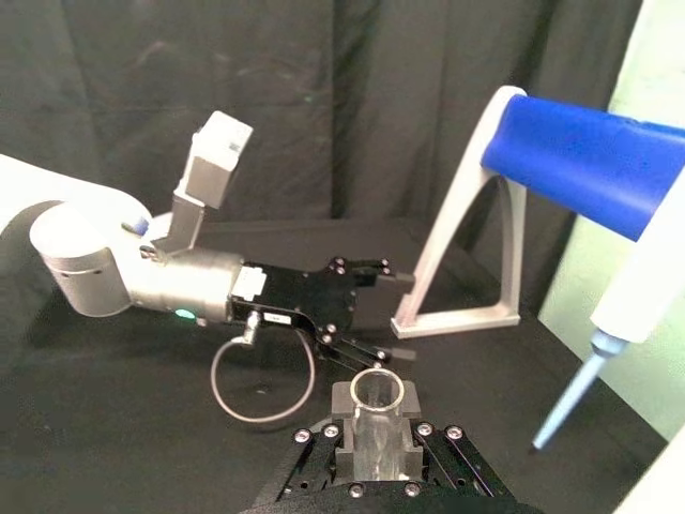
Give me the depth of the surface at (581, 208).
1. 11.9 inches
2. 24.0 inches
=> 1
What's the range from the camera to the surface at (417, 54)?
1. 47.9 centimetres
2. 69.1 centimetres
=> 2
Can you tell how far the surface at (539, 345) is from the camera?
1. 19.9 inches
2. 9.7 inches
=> 1
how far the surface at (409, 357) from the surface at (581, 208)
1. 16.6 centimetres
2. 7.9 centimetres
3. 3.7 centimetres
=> 1
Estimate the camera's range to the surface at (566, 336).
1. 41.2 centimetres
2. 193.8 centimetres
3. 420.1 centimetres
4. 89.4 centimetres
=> 4
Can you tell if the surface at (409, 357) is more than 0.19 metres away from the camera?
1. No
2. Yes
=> 2
